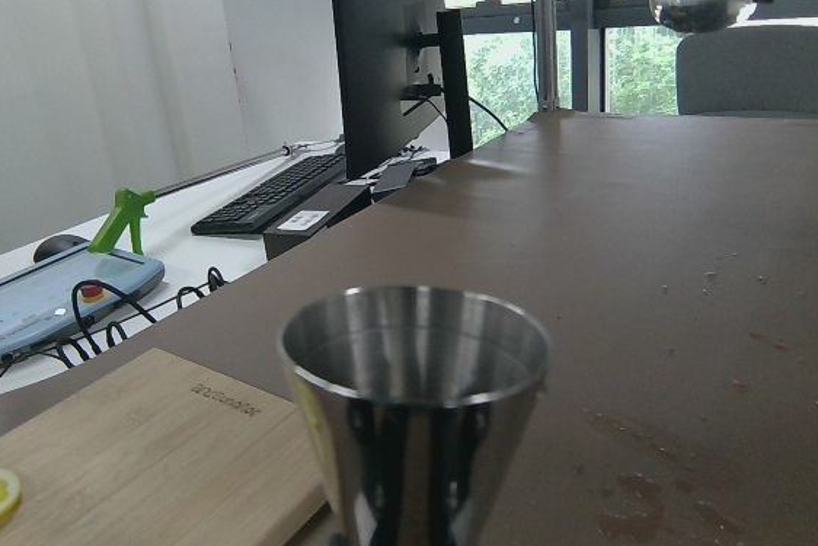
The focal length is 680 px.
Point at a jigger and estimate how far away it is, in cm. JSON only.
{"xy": [415, 379], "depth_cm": 18.1}
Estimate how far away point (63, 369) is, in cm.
79.0
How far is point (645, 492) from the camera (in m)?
0.396
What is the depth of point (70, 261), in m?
1.064
